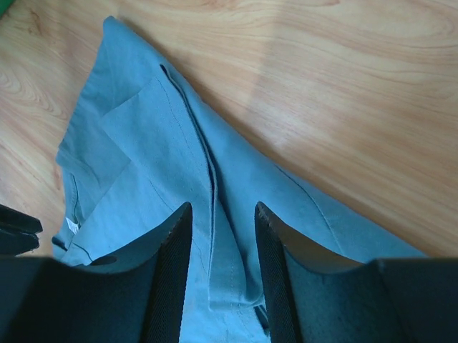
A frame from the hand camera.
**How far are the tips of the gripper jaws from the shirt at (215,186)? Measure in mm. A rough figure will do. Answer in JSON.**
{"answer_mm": 39}

